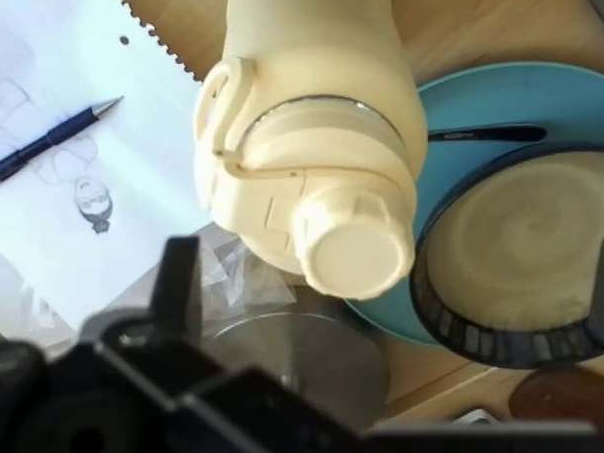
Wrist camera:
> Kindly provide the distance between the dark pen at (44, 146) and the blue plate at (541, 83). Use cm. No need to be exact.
34 centimeters
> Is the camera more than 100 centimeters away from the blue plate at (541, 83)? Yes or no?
no
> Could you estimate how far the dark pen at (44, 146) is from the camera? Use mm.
499 millimeters
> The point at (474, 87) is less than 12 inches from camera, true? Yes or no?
no
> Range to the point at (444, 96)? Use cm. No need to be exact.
50 centimeters
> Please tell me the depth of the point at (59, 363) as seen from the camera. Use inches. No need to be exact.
5 inches
